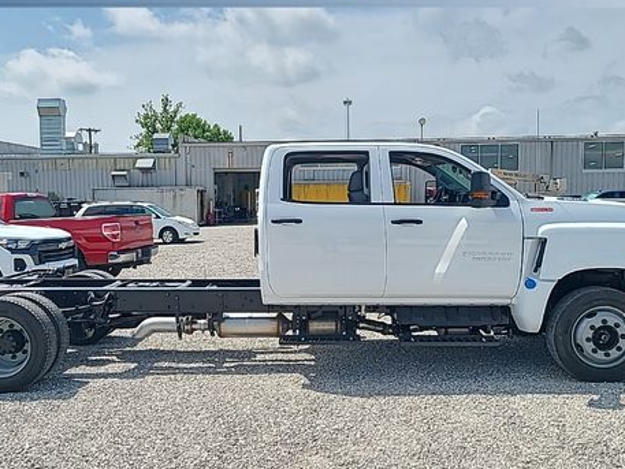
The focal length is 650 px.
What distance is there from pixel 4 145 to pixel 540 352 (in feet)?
166

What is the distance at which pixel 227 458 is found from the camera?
14.0 feet

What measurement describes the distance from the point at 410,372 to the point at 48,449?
342 cm

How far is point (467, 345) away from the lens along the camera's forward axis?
619cm

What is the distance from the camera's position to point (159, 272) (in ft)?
46.9

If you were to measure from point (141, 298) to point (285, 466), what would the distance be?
9.49 feet

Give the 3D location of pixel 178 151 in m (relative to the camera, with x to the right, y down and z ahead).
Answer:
(-8.38, -5.20, 40.32)

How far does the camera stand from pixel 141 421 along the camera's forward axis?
16.2 feet

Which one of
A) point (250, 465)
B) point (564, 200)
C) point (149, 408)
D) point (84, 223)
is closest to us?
point (250, 465)

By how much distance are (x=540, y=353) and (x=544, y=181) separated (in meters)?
19.1

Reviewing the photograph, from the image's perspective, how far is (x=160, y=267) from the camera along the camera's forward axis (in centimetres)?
1555

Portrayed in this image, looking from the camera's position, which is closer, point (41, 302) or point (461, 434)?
point (461, 434)

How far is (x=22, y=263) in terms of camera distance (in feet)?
30.4

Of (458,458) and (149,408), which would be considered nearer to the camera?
(458,458)

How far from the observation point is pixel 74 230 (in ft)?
39.9

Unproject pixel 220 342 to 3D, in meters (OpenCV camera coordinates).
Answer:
(-1.09, 1.28, 7.62)

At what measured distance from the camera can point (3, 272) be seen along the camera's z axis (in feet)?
30.1

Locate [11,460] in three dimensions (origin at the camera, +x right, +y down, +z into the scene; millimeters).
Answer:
(-2024, 1518, 4255)

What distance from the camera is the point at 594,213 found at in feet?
20.5

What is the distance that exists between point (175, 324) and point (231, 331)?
1.88ft

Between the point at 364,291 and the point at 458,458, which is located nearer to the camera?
the point at 458,458

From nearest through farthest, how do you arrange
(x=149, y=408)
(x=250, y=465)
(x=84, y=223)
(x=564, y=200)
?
1. (x=250, y=465)
2. (x=149, y=408)
3. (x=564, y=200)
4. (x=84, y=223)

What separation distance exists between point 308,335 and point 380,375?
2.62ft
